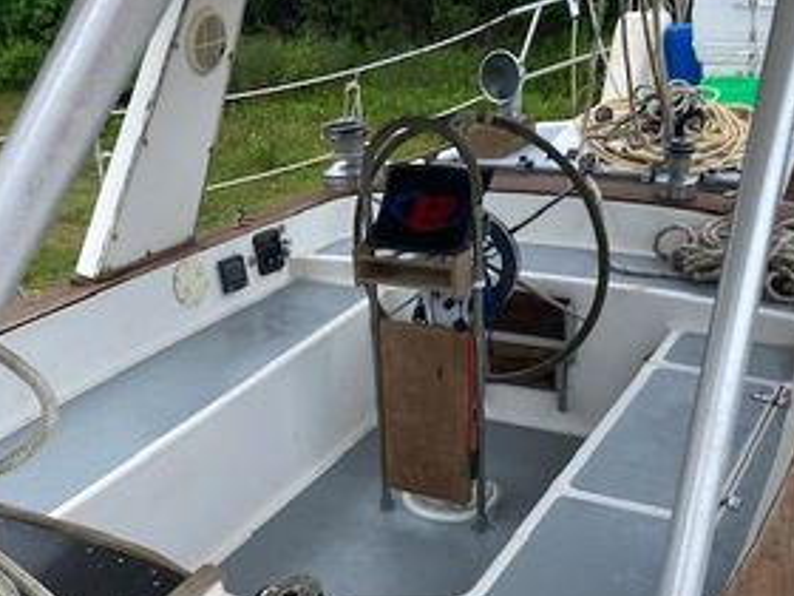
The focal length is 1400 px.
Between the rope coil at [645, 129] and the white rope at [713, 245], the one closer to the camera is the white rope.
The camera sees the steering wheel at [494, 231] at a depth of 11.5ft.
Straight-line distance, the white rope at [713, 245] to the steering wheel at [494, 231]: 2.6ft.
